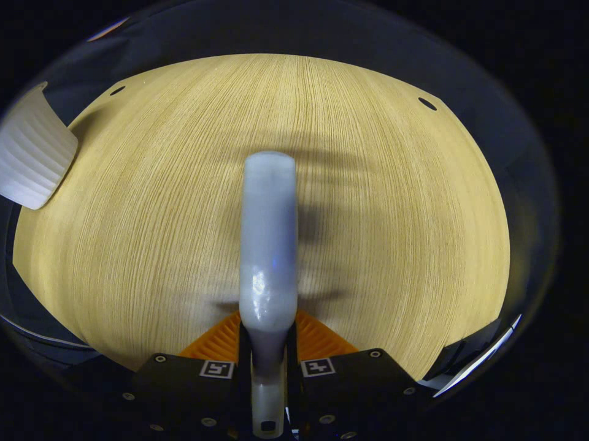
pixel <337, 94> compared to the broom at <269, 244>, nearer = the broom at <269, 244>
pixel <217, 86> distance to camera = 0.220m
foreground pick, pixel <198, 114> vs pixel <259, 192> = pixel <259, 192>
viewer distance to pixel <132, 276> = 0.126m
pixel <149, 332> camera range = 0.113m
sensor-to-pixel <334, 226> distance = 0.167m
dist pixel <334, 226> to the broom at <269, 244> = 0.077m
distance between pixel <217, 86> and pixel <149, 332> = 0.372m
